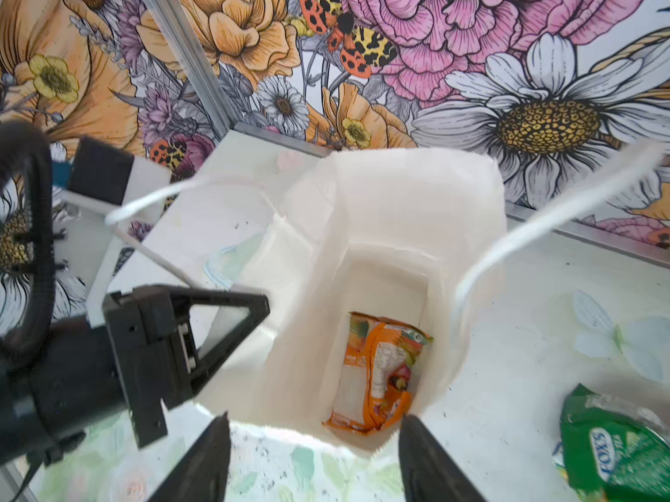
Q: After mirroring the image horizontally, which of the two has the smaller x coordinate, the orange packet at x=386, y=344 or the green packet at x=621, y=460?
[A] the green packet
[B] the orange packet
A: A
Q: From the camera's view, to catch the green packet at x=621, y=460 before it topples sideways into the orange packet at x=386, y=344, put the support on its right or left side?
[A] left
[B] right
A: A
